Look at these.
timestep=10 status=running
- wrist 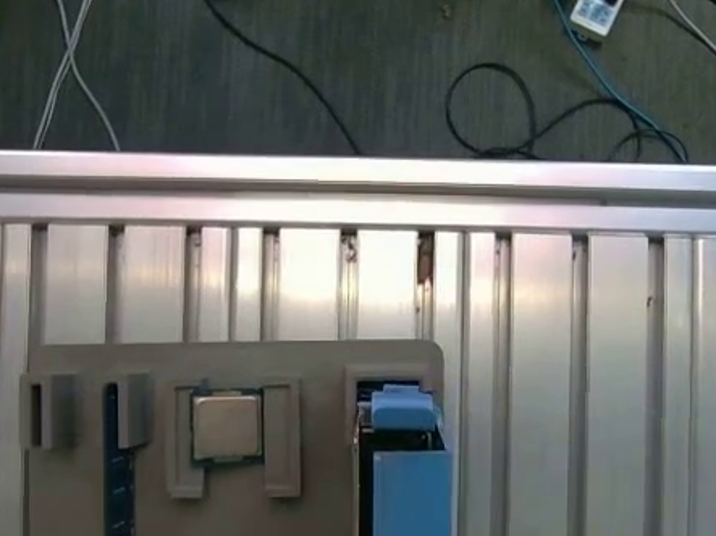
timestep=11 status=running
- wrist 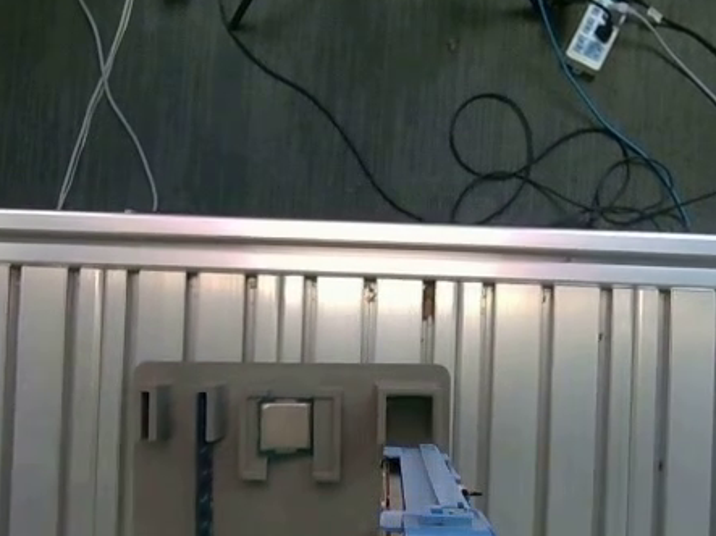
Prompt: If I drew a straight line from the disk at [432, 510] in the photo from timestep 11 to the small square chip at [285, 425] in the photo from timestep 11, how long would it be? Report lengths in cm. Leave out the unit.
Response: 27.3

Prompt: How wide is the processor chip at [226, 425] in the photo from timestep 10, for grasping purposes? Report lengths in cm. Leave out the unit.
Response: 3.2

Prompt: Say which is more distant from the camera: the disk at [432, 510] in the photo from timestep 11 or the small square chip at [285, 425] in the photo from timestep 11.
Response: small square chip

